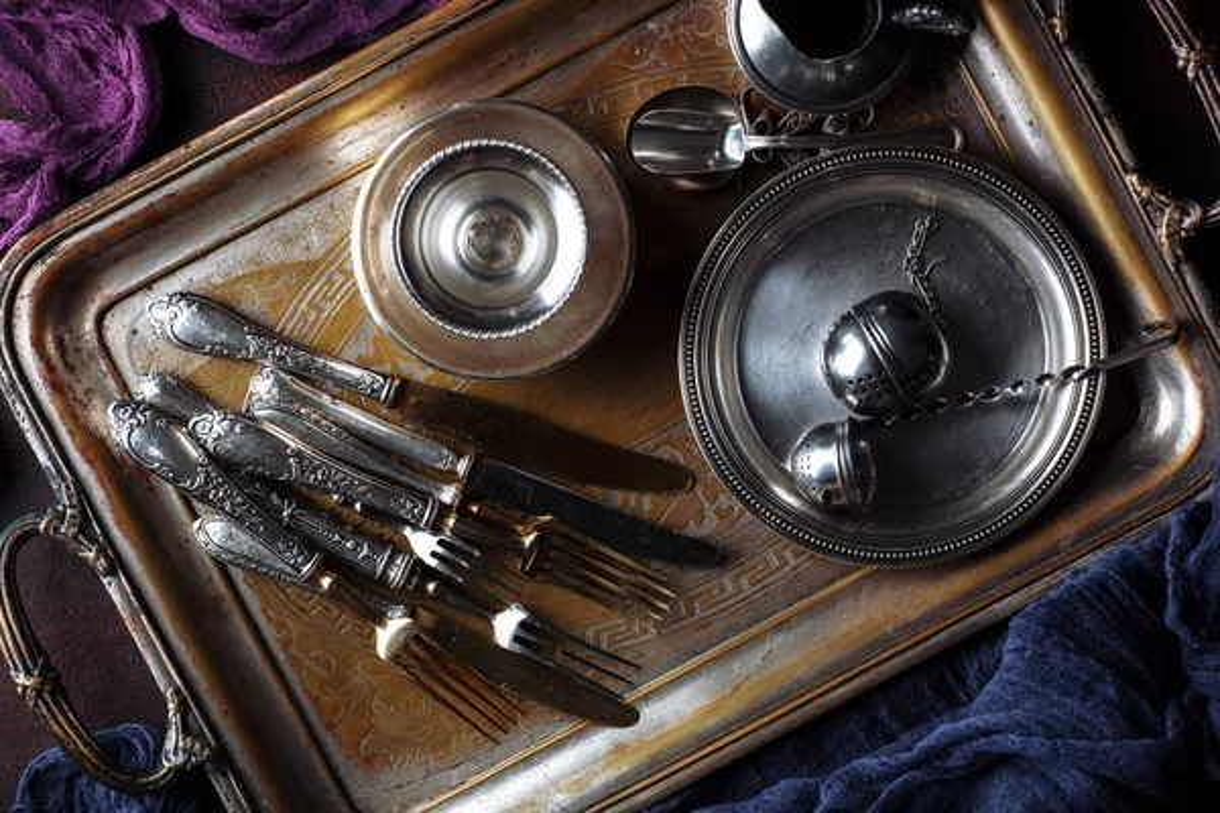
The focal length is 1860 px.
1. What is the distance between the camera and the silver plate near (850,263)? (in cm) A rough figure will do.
Approx. 77 cm.
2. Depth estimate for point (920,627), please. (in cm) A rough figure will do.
Approx. 78 cm.
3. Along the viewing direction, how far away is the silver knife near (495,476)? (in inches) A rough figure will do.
Approx. 30 in.
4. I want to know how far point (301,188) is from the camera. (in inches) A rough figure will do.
Approx. 31 in.
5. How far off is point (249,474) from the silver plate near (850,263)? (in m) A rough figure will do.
Approx. 0.27 m.
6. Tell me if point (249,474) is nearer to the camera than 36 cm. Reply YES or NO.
NO.
